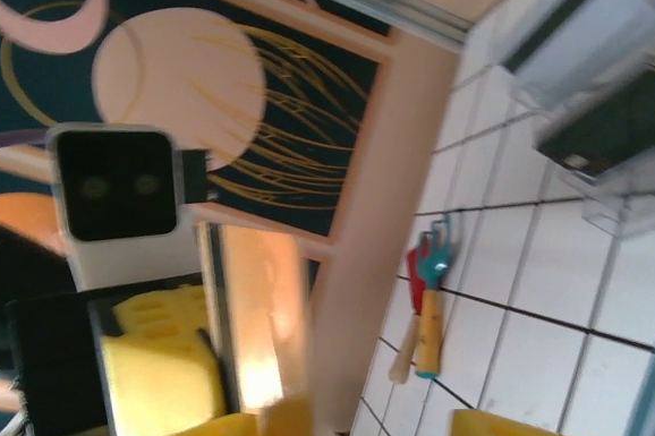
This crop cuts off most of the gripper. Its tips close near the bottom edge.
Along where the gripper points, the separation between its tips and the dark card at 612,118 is 0.199 m.
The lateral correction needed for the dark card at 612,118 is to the right.
